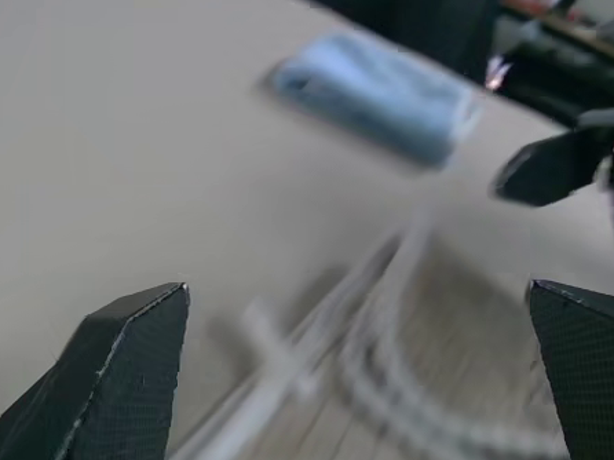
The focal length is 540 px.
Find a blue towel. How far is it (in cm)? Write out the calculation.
Location: (357, 81)
Edge pixels: (299, 54), (467, 134)
Size in pixels = √((467 − 299)² + (134 − 54)²) = 186 px
True size ≈ 14.9 cm
Depth = focal length × true size ÷ size in pixels = 540 × 14.9 ÷ 186 = 43.3 cm
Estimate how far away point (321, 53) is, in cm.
45.8
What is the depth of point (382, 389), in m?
0.216
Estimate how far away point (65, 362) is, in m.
0.068
